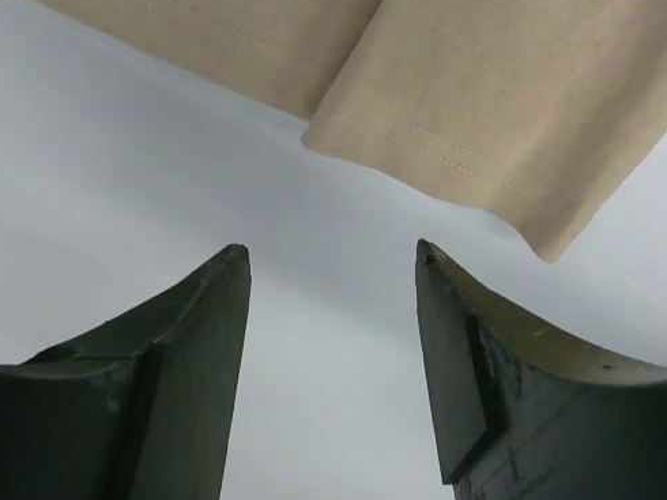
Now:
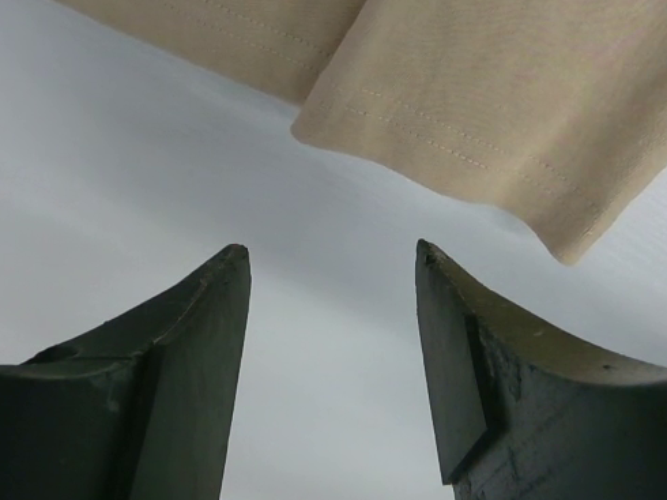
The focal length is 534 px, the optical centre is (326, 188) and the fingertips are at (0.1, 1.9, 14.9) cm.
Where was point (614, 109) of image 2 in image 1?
[584, 121]
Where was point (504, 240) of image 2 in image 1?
[491, 242]
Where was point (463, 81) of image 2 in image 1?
[452, 97]
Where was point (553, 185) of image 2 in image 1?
[535, 190]
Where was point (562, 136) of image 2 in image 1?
[540, 146]
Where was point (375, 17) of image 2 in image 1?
[373, 41]
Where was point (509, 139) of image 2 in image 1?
[494, 148]
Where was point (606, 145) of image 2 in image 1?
[578, 152]
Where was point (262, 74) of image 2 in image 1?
[276, 93]
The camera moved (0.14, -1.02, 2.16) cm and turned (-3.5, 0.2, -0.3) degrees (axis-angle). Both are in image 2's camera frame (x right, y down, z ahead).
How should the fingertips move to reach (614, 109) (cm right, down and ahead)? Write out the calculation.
Same point in image 1: (584, 121)
Lens distortion: small
Without the rotation = (584, 121) rotated by (3.5, -0.2, 0.3) degrees = (585, 89)
Disparity in x = 585 - 614 = -29 px
Pixels from centre = 585 - 326 = 259 px
Depth = (focal length · move right - pixels from centre · move ahead) / disparity = (534 · 0.14 - 259 · 2.16) / (-29) = (74.76 - 559.44) / (-29) = -484.68 / (-29) = 16.7 cm
Right of the camera = (x - centre x) · depth / focal length = (614 - 326) · 16.7 / 534 = 9.0 cm
Down from the camera = (y - centre y) · depth / focal length = (109 - 188) · 16.7 / 534 = -2.5 cm
From the fingertips = (right, down, depth) - fingertips = (9.0, -2.5, 16.7) - (0.1, 1.9, 14.9) = (8.9, -4.4, 1.8) cm
Would closing now pinch that exact spot? no
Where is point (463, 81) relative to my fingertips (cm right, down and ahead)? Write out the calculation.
Same point in image 1: (452, 97)
Lens distortion: small
Without the rotation = (452, 97) rotated by (3.5, -0.2, 0.3) degrees = (452, 64)
Disparity in y = 64 - 81 = -17 px
Pixels from centre = 64 - 188 = -124 px
Depth = (focal length · move down - pixels from centre · move ahead) / disparity = (534 · (-1.02) - (-124) · 2.16) / (-17) = (-544.68 - (-267.84)) / (-17) = -276.84 / (-17) = 16.3 cm
Right of the camera = (x - centre x) · depth / focal length = (463 - 326) · 16.3 / 534 = 4.2 cm
Down from the camera = (y - centre y) · depth / focal length = (81 - 188) · 16.3 / 534 = -3.3 cm
From the fingertips = (right, down, depth) - fingertips = (4.2, -3.3, 16.3) - (0.1, 1.9, 14.9) = (4.1, -5.2, 1.4) cm
Would closing now pinch that exact spot? no
